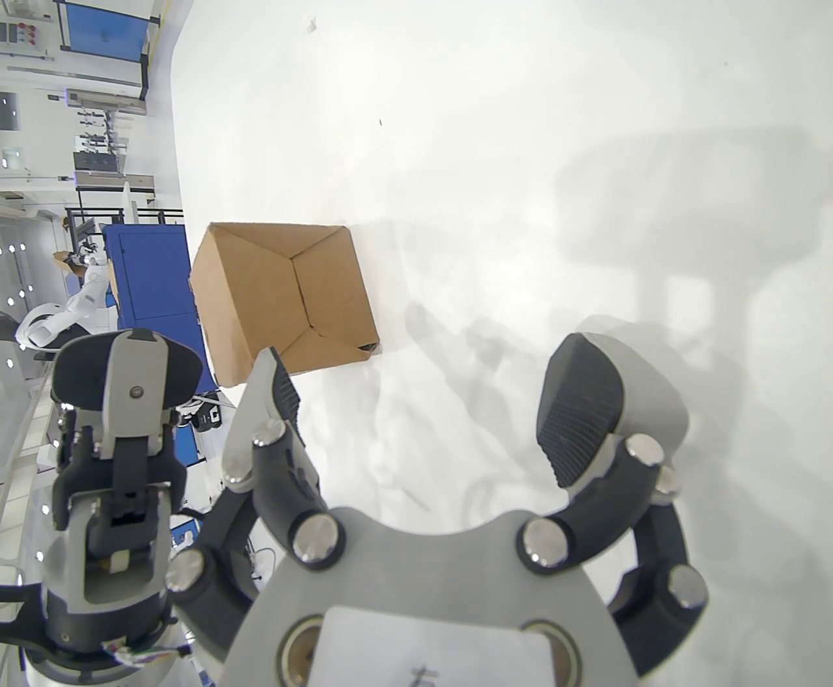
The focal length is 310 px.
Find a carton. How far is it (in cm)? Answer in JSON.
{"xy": [287, 300], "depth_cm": 17.4}
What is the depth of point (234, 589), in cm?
6.1
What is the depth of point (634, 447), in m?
0.07
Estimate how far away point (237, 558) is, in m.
0.07
